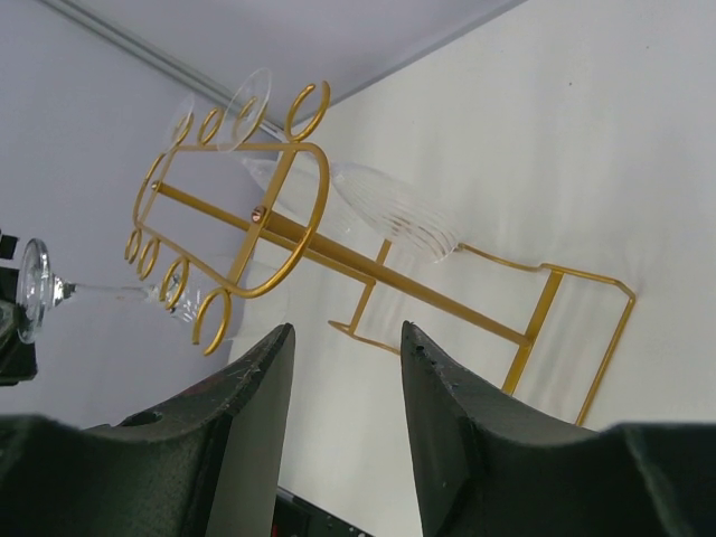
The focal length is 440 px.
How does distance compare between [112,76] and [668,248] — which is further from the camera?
[112,76]

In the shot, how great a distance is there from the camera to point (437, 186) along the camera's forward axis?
605mm

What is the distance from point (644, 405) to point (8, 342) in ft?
1.616

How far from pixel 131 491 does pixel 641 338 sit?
1.384 ft

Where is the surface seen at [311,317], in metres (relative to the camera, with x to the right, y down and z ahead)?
(-0.076, 0.074, 0.724)

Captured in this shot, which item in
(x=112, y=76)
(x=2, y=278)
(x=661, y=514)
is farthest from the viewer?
(x=112, y=76)

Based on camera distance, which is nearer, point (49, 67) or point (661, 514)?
point (661, 514)

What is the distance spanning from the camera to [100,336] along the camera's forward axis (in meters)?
0.793

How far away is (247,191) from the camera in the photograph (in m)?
1.011

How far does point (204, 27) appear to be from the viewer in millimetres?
783

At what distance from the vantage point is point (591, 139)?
0.458 metres

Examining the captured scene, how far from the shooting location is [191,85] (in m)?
0.924

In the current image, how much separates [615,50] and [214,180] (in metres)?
0.772

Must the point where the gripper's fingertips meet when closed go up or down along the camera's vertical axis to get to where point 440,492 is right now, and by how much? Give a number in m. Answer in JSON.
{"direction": "down", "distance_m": 0.022}

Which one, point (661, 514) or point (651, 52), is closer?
point (661, 514)

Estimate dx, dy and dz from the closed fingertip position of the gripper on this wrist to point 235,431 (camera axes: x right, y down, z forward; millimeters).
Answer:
(-17, 6, -77)

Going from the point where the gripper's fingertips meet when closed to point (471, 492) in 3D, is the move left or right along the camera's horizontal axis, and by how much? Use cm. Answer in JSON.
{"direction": "right", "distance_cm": 2.0}

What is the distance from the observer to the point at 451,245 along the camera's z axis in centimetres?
54.6

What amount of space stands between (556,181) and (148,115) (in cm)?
78.7

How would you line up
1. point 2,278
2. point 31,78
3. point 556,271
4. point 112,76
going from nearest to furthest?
point 2,278 → point 556,271 → point 31,78 → point 112,76

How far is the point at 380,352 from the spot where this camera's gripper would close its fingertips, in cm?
44.8

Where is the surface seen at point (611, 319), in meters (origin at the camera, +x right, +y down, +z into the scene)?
(0.229, 0.043, 0.393)

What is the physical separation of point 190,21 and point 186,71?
0.142 metres

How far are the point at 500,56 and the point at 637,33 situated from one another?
6.82 inches

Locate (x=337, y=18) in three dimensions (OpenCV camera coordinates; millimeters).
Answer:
(-34, -418, 717)

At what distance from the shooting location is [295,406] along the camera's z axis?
684mm

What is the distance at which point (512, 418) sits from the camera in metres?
0.073
